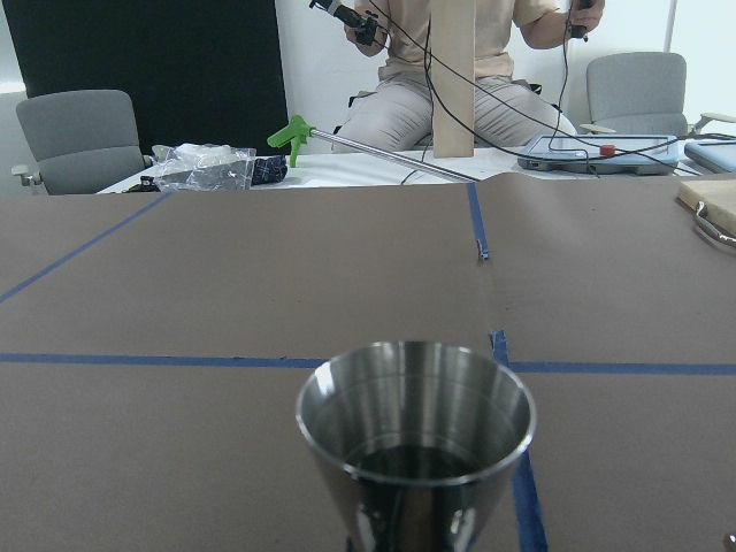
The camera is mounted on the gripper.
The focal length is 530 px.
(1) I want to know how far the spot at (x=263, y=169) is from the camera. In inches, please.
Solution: Approximately 43.9 inches.
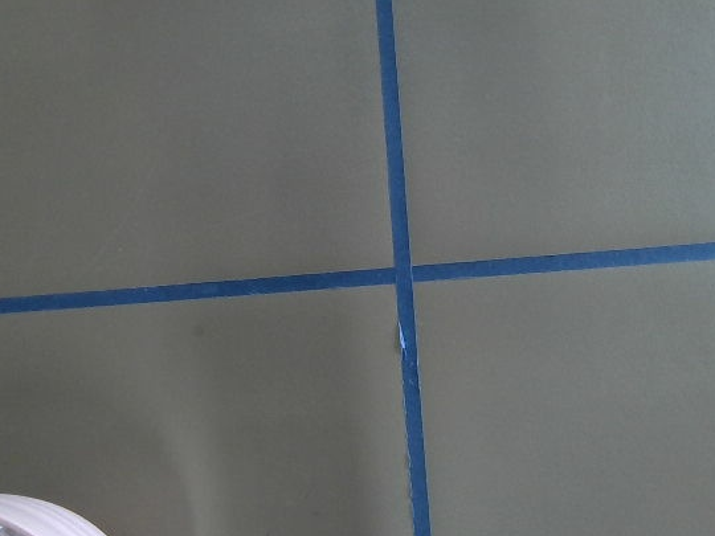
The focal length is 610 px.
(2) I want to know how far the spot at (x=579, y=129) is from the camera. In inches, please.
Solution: Approximately 14.5 inches.
